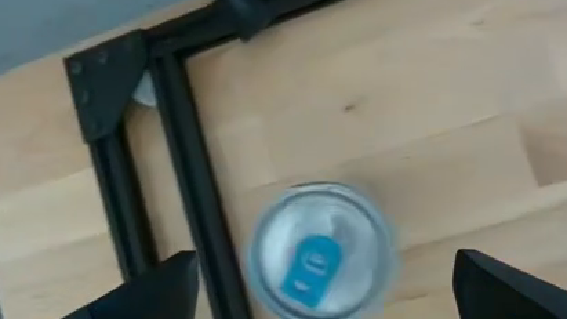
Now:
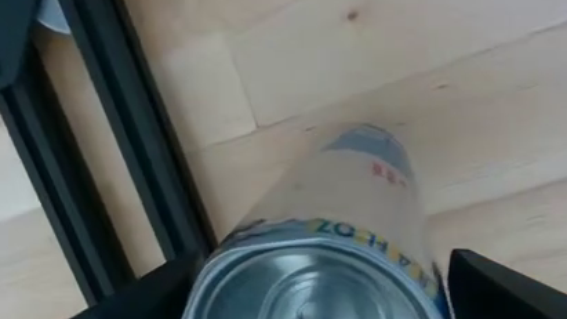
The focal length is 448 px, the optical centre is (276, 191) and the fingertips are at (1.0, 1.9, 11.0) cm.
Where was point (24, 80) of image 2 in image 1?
[116, 135]
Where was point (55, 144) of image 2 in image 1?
[127, 183]
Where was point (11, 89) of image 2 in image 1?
[105, 140]
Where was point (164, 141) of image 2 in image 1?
[211, 186]
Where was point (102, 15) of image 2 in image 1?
[180, 96]
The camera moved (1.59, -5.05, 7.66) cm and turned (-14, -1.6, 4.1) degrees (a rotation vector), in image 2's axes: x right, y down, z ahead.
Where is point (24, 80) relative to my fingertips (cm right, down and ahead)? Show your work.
Same point in image 1: (116, 135)
Lens distortion: small
Corrected for the turn = (116, 135) rotated by (14, 1.6, -4.1) degrees = (113, 31)
Parallax in x = 113 - 24 = 89 px
Pixels from centre = 113 - 276 = -163 px
Depth = (focal length · move right - pixels from centre · move ahead) / parallax = (448 · 1.59 - (-163) · 7.66) / 89 = (712.32 - (-1248.58)) / 89 = 1960.9 / 89 = 22.0 cm
Right of the camera = (x - centre x) · depth / focal length = (24 - 276) · 22.0 / 448 = -12.4 cm
Down from the camera = (y - centre y) · depth / focal length = (80 - 191) · 22.0 / 448 = -5.5 cm
From the fingertips = (right, down, depth) - fingertips = (-12.4, -5.5, 22.0) - (1.0, 1.9, 11.0) = (-13.4, -7.4, 11.0) cm
Between the fingers? no
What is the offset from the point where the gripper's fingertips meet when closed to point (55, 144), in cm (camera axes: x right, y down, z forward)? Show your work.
Same point in image 1: (127, 183)
Lens distortion: small
Corrected for the turn = (127, 183) rotated by (14, 1.6, -4.1) degrees = (132, 82)
Parallax in x = 132 - 55 = 77 px
Pixels from centre = 132 - 276 = -144 px
Depth = (focal length · move right - pixels from centre · move ahead) / parallax = (448 · 1.59 - (-144) · 7.66) / 77 = (712.32 - (-1103.04)) / 77 = 1815.36 / 77 = 23.6 cm
Right of the camera = (x - centre x) · depth / focal length = (55 - 276) · 23.6 / 448 = -11.6 cm
Down from the camera = (y - centre y) · depth / focal length = (144 - 191) · 23.6 / 448 = -2.5 cm
From the fingertips = (right, down, depth) - fingertips = (-11.6, -2.5, 23.6) - (1.0, 1.9, 11.0) = (-12.6, -4.4, 12.6) cm
Between the fingers? no
